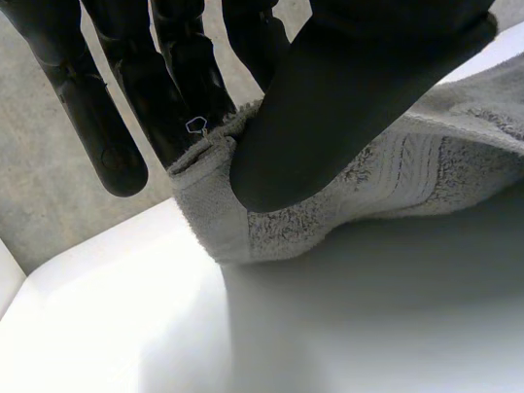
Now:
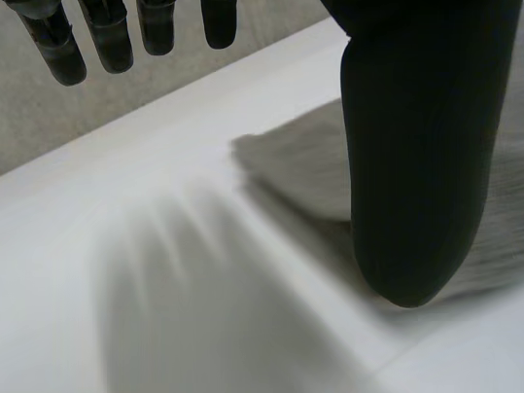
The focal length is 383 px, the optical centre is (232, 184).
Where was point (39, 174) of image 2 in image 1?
[117, 241]
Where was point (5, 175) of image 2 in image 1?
[87, 241]
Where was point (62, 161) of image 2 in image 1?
[138, 230]
